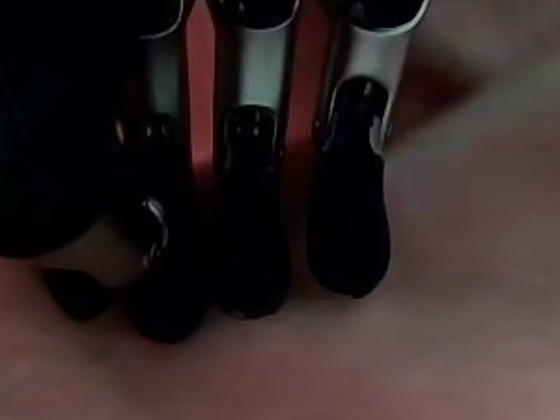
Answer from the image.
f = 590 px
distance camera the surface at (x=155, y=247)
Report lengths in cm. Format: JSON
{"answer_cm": 12.1}
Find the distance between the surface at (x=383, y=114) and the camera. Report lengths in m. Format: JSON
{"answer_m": 0.117}
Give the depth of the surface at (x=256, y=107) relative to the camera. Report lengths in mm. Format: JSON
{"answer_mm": 117}
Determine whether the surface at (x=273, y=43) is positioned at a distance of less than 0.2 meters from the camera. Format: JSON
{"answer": true}
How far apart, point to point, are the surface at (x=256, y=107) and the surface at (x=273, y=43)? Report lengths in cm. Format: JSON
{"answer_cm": 1.5}
